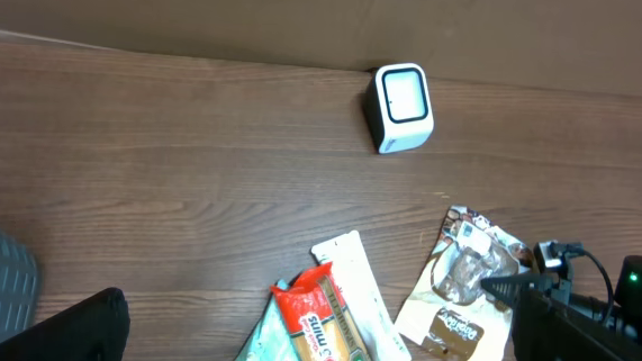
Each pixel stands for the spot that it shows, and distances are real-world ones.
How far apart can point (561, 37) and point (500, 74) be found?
0.115 metres

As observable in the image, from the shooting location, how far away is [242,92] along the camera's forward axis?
1.989 ft

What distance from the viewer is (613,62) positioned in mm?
683

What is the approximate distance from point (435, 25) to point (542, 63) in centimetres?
25.3

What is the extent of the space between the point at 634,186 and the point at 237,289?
2.549 ft

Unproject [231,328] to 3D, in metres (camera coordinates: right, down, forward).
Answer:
(-0.119, 0.196, 0.479)

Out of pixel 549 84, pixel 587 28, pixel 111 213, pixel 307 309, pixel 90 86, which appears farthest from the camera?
pixel 549 84

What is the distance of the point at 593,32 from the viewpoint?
0.605 m

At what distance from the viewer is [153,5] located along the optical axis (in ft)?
1.706

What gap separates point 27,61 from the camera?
1.795 feet

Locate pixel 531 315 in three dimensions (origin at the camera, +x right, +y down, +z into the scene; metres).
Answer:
(0.050, 0.032, 0.088)

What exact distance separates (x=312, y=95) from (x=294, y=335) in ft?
1.268

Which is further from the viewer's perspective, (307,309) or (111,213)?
(111,213)

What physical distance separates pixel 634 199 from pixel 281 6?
74.6 cm

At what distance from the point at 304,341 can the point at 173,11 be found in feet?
1.630

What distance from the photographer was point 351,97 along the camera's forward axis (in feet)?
2.131

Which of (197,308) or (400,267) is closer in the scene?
(197,308)

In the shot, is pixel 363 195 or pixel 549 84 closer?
pixel 363 195

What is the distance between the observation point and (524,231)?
0.628m

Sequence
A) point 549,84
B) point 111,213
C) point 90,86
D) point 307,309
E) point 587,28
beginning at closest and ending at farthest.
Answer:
point 307,309, point 111,213, point 90,86, point 587,28, point 549,84

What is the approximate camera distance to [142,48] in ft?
1.969

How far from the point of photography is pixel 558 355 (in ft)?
0.260

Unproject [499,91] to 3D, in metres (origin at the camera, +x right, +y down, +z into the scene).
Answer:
(0.357, -0.178, 0.731)
